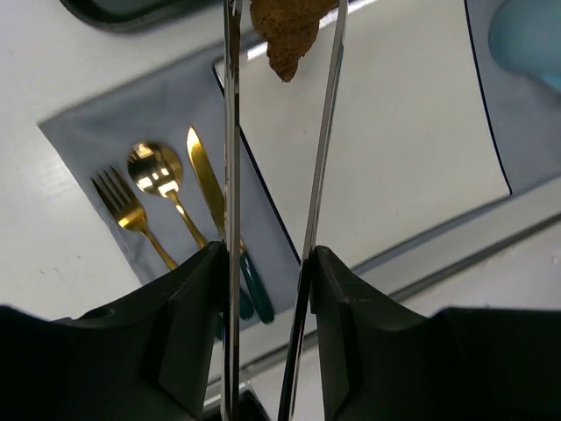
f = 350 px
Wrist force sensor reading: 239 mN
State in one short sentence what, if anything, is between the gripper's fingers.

A brown, lumpy object is between the tips of the gripper's fingers.

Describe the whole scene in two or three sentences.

A gripper with two long, thin fingers reaches over a light surface with a grey mat on it. A fork, a spoon and a knife lie side by side on the mat, next to a flat, off-white rectangular item with a dark edge. Part of a dark tray-like object shows at the top left, and a rounded blue-green object is at the top right.

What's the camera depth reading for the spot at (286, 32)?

20.6 cm

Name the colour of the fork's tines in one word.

Gold

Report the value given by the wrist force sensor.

239 mN

